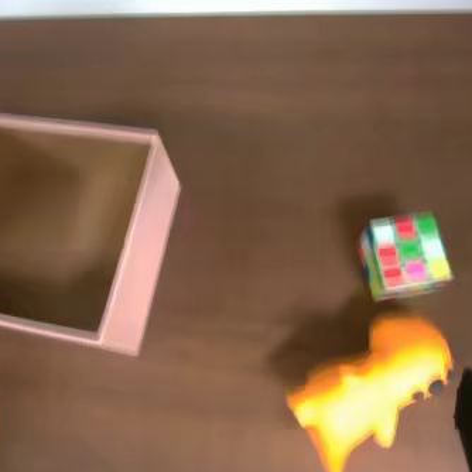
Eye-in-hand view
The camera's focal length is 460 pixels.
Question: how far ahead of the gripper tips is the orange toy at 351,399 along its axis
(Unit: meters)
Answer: 0.201 m

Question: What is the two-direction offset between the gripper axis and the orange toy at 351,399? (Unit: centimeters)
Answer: 10.9 cm to the right, 19.9 cm down

